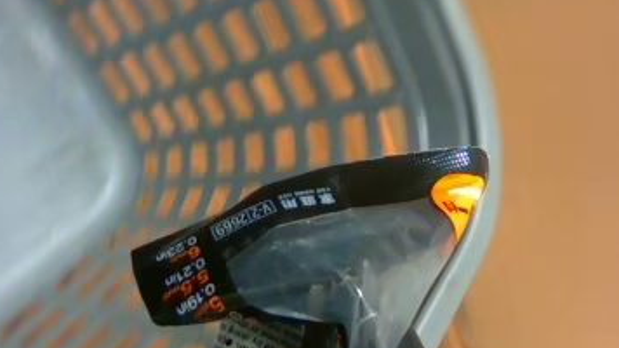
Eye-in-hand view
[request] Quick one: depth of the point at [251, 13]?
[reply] approx. 288 mm
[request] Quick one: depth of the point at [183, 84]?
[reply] approx. 342 mm
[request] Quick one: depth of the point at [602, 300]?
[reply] approx. 645 mm
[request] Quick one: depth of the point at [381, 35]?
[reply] approx. 257 mm
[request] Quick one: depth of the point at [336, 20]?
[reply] approx. 264 mm
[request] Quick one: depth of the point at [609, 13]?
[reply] approx. 498 mm
